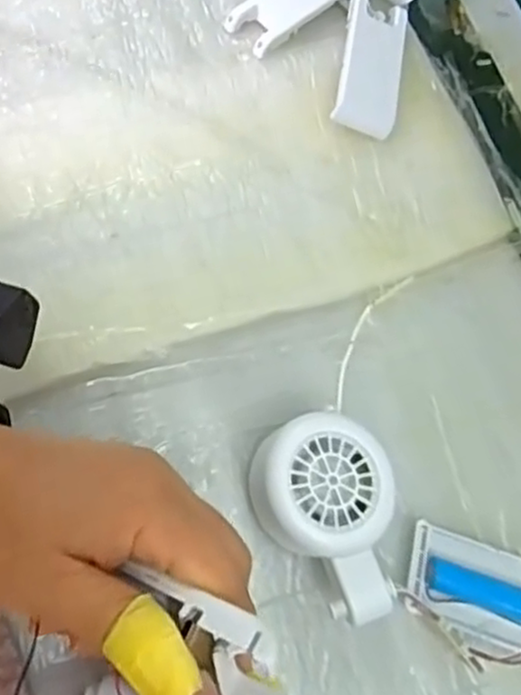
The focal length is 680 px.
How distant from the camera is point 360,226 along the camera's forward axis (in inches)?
16.01

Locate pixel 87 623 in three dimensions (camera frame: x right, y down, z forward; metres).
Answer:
(-0.054, 0.080, 0.226)

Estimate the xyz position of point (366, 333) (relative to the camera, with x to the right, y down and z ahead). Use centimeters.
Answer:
(5.6, -1.2, 39.0)

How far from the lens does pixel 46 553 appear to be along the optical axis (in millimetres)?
226

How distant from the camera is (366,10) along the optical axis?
421 millimetres

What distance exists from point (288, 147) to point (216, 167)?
0.047 meters

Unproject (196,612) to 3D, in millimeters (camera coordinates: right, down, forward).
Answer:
(-22, 79, 236)

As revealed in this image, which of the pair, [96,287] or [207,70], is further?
[207,70]

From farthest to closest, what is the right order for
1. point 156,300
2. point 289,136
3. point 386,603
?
point 289,136 → point 156,300 → point 386,603

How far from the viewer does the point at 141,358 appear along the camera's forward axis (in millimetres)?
363

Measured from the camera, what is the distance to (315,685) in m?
0.352

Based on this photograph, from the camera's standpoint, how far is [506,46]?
18.35 inches

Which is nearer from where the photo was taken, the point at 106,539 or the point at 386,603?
the point at 106,539

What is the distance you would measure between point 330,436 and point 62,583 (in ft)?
0.456

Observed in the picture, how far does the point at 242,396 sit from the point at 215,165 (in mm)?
135

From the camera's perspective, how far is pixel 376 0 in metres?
0.434

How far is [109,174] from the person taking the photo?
1.242 ft

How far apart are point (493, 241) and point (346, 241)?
0.284ft

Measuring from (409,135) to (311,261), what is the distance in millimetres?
108

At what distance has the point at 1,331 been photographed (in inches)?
10.01

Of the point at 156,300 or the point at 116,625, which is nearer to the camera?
the point at 116,625

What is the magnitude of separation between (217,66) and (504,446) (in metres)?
0.273

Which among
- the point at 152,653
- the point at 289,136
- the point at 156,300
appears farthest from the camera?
the point at 289,136
